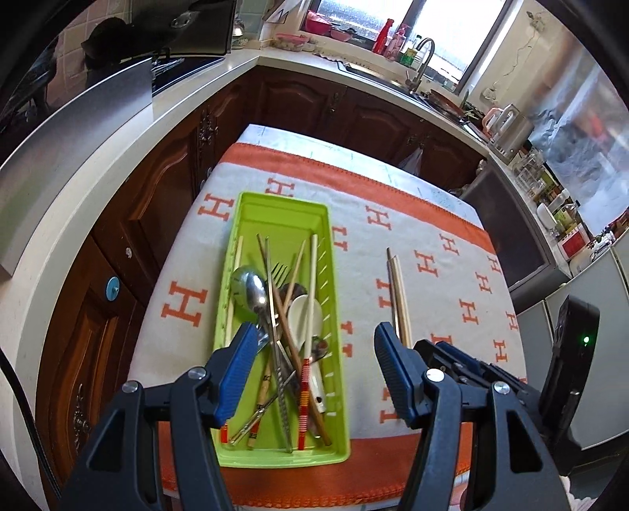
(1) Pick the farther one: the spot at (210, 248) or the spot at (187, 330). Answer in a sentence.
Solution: When the spot at (210, 248) and the spot at (187, 330) are compared by camera distance, the farther is the spot at (210, 248).
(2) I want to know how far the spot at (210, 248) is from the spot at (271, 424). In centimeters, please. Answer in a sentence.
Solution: The spot at (210, 248) and the spot at (271, 424) sit about 21.5cm from each other.
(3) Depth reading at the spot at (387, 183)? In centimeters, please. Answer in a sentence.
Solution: From where the picture was taken, the spot at (387, 183) is about 49.2cm away.
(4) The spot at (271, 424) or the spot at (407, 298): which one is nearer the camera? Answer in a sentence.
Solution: Comparing how far the spot at (271, 424) and the spot at (407, 298) are from the camera, the nearer is the spot at (271, 424).
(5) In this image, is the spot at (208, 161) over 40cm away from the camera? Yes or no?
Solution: Yes.
